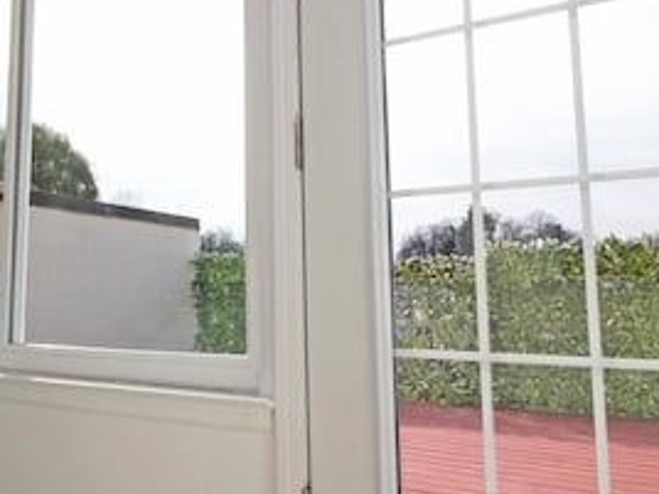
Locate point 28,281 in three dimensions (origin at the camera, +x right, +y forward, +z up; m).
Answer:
(-0.74, 1.74, -0.09)

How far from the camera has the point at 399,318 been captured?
1.32 m

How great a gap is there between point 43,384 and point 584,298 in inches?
42.5

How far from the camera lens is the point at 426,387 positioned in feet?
4.25

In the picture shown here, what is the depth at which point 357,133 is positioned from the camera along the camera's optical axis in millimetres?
1346

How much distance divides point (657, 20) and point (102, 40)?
1.14 meters

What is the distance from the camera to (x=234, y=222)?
1526 mm

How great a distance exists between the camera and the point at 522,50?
4.18 ft

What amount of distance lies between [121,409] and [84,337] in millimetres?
237

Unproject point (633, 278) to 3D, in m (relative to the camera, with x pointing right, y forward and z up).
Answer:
(0.41, 1.19, -0.04)

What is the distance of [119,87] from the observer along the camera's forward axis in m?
1.69

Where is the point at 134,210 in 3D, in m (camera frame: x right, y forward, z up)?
(-0.45, 1.65, 0.08)

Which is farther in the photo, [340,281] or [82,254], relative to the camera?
[82,254]

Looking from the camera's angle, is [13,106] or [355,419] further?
[13,106]

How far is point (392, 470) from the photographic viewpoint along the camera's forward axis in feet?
4.25

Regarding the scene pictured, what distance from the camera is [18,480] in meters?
1.60

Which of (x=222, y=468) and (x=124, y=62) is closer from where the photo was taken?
(x=222, y=468)

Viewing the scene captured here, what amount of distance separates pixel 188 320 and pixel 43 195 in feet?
1.81

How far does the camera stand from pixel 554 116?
1.25m

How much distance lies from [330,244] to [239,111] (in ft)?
1.23

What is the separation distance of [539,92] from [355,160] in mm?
302
